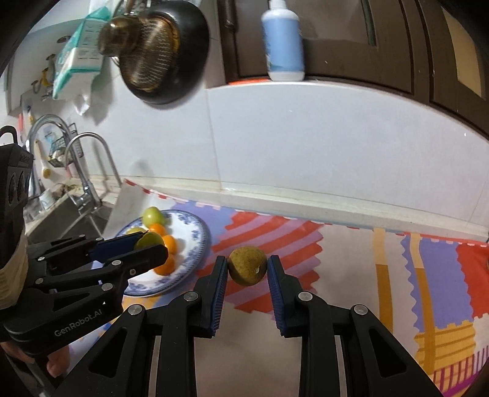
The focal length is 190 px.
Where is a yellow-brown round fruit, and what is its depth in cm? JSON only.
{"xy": [248, 265], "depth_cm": 11.5}
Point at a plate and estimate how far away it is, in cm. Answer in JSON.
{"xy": [197, 241], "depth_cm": 31.7}
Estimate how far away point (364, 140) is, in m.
0.230
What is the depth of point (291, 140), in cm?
27.9
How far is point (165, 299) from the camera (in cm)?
23.6
